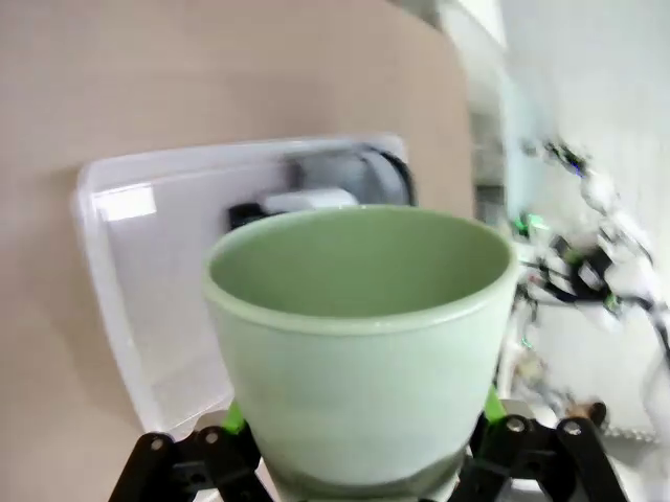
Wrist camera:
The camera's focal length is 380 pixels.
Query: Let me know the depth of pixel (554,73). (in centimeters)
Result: Seen from the camera, pixel (554,73) lies at a depth of 249.6 centimeters.
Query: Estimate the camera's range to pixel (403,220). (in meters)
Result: The camera is separated from pixel (403,220) by 0.124 meters.
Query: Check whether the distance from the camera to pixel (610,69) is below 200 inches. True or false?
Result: True.
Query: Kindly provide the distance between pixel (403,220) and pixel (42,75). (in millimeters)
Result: The 3D distance between pixel (403,220) and pixel (42,75) comes to 229 millimeters.
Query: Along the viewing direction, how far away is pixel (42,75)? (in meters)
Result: The z-distance from the camera to pixel (42,75) is 0.162 meters.
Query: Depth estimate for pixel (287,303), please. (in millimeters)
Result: The distance between the lens and pixel (287,303) is 125 millimeters.
